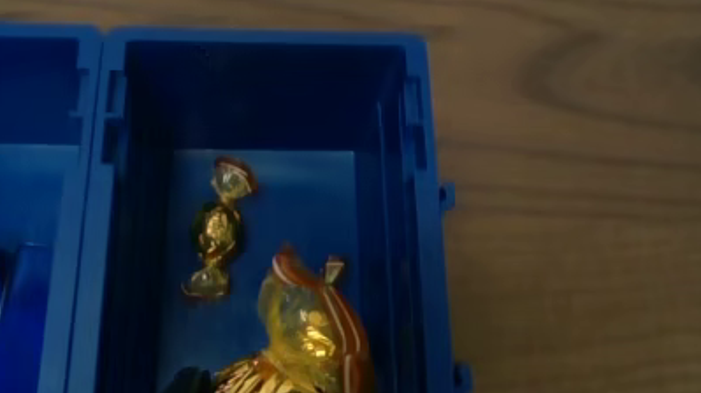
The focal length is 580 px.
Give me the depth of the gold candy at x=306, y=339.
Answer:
3.4 in
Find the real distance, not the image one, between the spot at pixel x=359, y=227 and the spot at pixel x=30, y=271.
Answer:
5.0 in
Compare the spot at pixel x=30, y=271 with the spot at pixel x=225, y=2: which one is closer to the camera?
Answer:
the spot at pixel x=30, y=271
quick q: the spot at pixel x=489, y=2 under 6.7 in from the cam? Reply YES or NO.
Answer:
NO
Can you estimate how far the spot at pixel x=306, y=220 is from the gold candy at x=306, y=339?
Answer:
6.0 in
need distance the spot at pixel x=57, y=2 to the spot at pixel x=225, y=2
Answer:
3.1 in
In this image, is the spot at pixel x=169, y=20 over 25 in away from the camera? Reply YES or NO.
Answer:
NO
